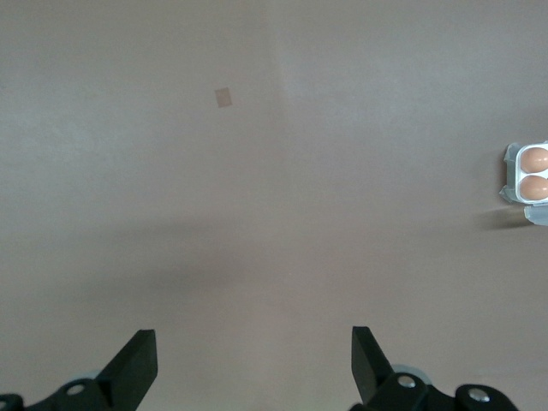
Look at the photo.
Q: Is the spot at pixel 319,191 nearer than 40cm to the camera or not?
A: No.
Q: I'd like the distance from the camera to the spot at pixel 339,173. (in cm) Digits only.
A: 58.0
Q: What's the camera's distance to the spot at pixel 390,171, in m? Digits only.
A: 0.580
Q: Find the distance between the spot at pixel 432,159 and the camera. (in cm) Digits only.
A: 57.6
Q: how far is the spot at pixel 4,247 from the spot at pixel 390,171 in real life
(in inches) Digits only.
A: 28.0
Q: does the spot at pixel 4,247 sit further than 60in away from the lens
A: No.
